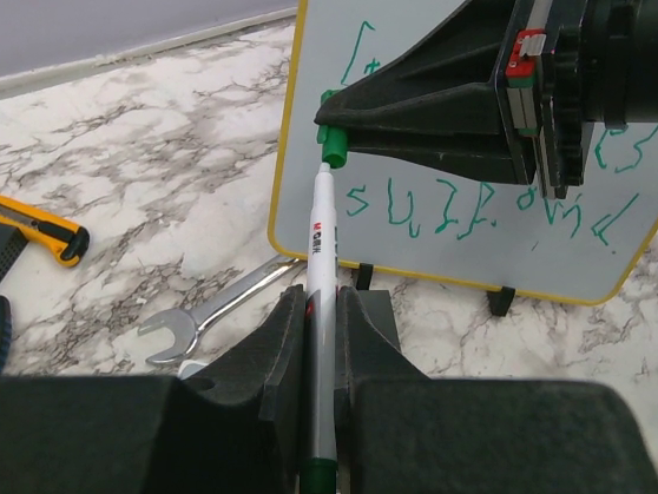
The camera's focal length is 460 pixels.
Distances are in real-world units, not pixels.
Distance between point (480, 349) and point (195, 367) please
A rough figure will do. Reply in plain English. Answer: Roughly 26 cm in a straight line.
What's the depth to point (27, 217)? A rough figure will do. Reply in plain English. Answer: 42 cm, roughly.
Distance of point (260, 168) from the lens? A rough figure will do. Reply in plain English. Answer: About 52 cm from the camera.
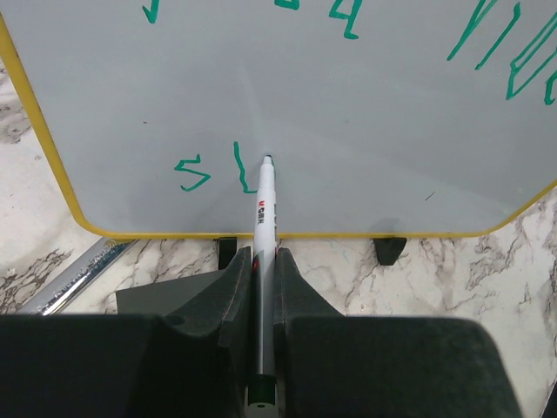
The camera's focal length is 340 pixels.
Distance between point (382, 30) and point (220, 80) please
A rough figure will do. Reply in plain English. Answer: Roughly 7 cm in a straight line.
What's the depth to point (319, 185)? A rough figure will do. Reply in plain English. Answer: 23 cm, roughly.
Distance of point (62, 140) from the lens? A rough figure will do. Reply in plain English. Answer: About 17 cm from the camera.
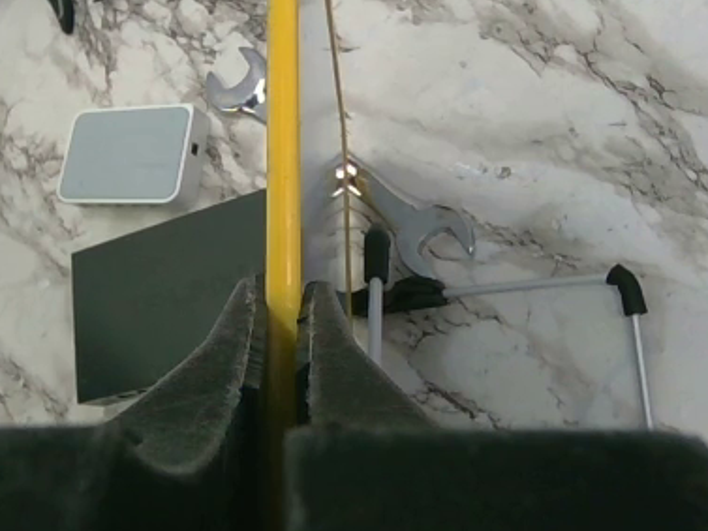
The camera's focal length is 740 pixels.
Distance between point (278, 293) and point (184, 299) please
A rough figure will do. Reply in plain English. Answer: Roughly 33 cm in a straight line.
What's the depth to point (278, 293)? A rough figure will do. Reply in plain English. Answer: 13 cm, roughly.
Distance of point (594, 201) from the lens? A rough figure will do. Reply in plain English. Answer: About 39 cm from the camera.
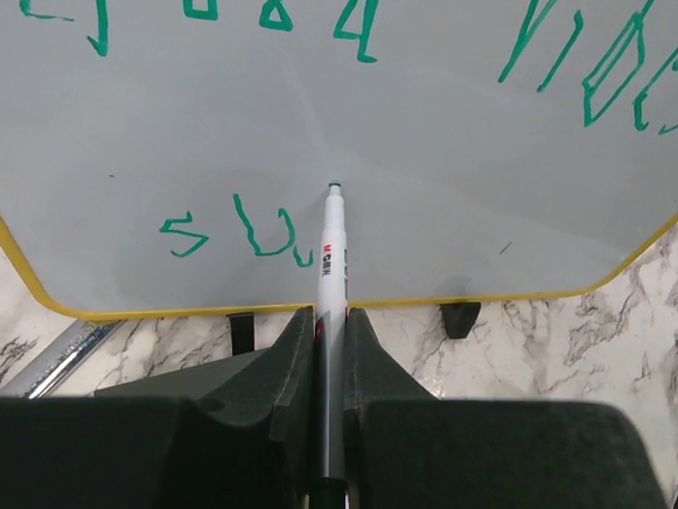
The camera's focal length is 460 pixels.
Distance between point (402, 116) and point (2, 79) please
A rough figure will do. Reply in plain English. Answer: Roughly 13 cm in a straight line.
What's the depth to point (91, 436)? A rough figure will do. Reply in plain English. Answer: 3 cm, roughly.
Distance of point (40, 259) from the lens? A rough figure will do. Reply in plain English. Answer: About 21 cm from the camera.
